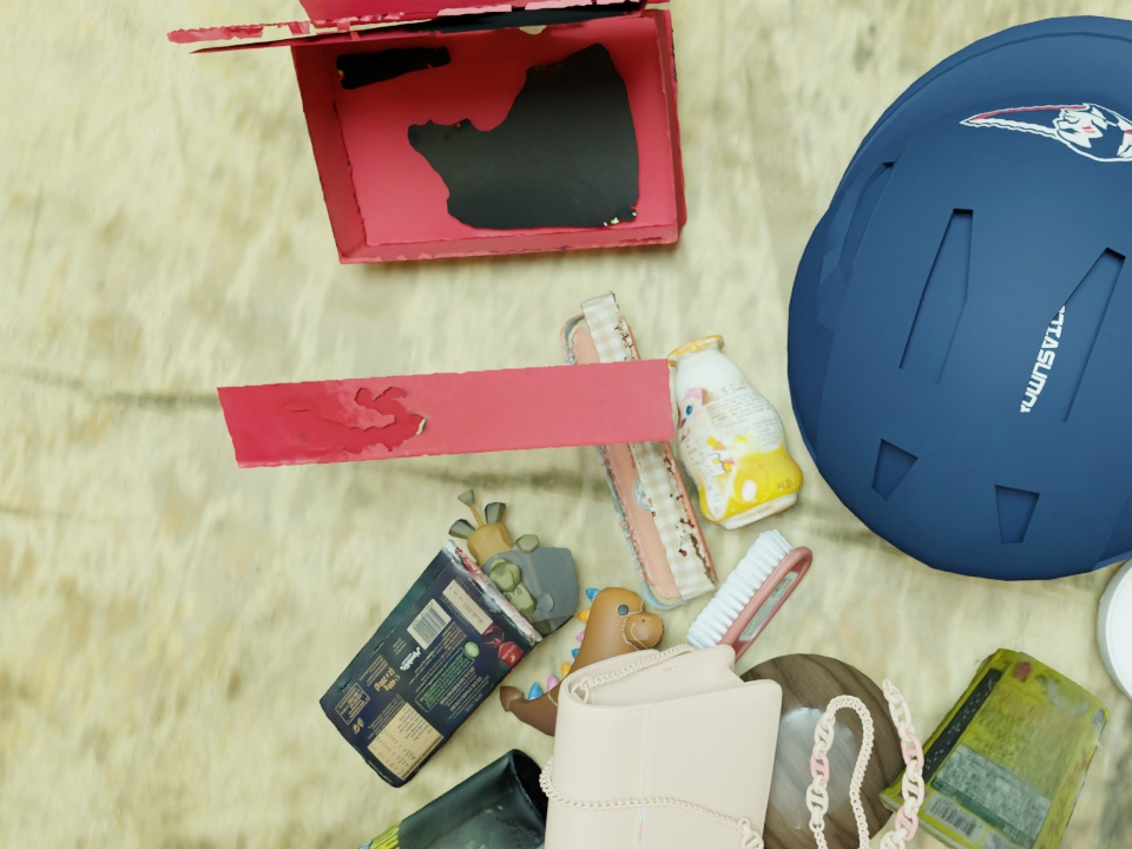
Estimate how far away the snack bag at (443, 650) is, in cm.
61.7
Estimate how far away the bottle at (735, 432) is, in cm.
62.3
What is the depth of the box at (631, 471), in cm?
62.7
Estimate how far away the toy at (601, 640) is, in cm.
63.3
